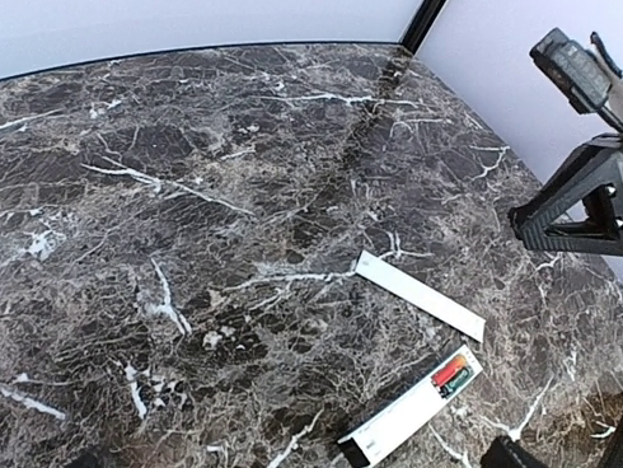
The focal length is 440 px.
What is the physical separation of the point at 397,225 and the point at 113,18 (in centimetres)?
42.2

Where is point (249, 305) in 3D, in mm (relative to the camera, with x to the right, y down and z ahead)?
(-49, 57, 343)

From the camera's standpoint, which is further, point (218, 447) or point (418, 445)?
point (418, 445)

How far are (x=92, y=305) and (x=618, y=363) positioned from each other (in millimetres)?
617

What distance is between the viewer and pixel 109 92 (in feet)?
1.427

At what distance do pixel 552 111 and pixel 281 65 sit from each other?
48.6 centimetres

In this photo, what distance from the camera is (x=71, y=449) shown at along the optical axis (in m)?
0.228

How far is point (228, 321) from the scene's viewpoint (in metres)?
0.329

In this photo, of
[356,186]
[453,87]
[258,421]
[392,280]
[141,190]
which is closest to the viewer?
[258,421]

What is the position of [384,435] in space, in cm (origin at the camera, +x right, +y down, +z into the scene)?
(5.4, 14.5, 29.0)

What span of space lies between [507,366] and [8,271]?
462mm

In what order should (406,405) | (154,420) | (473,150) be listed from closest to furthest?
(154,420)
(406,405)
(473,150)

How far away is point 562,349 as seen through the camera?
44.6 centimetres

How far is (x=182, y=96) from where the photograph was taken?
1.544ft

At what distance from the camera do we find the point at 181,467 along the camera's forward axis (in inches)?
9.81

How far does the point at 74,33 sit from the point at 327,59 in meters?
0.374

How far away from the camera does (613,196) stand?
0.212m

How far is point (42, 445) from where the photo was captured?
0.221 m

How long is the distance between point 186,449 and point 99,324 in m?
0.109

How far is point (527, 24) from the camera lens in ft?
2.185

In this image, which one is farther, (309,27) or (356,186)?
(309,27)

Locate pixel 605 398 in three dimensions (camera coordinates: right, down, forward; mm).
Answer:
(362, 198, 424)

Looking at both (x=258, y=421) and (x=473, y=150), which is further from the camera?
(x=473, y=150)
